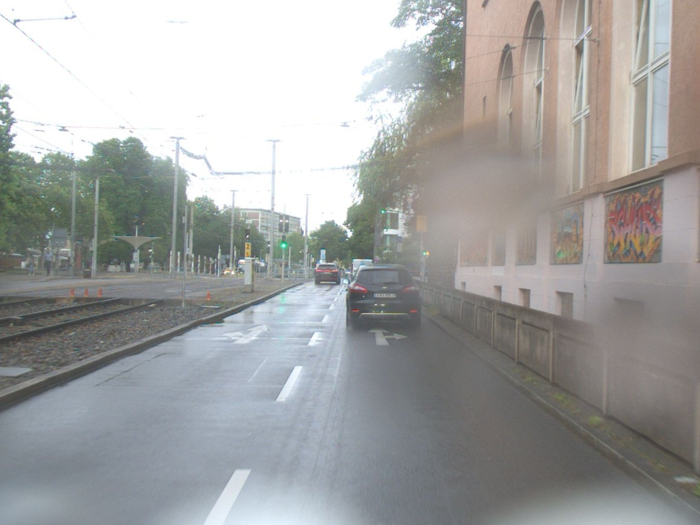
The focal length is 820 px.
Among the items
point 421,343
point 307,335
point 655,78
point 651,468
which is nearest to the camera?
point 651,468

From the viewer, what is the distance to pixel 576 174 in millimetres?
18813

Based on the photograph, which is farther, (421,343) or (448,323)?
(448,323)

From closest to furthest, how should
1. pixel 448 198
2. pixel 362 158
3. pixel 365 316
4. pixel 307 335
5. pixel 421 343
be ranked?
pixel 421 343
pixel 307 335
pixel 365 316
pixel 448 198
pixel 362 158

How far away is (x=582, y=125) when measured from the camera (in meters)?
18.3

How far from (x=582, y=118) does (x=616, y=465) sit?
1300 cm

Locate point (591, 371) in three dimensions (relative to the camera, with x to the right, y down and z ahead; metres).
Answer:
(2.45, 1.05, 8.20)

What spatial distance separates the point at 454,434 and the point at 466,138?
93.4 ft

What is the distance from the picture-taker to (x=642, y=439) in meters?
6.49

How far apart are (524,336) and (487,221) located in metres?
16.3

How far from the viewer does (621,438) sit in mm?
6630

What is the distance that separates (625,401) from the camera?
23.5 feet

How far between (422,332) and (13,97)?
54348mm

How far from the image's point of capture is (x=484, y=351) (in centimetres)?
1340

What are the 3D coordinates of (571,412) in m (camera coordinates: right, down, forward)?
(2.16, 1.39, 7.89)

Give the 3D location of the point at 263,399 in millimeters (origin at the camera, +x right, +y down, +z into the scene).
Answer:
(-965, 1461, 9302)

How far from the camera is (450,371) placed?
11.6 m

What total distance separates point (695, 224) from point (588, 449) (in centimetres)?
510

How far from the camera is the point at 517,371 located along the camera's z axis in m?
10.8

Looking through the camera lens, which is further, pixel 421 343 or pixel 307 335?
pixel 307 335

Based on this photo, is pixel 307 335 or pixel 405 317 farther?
pixel 405 317

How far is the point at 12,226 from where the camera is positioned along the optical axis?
73.2 m

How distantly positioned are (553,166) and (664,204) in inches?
291
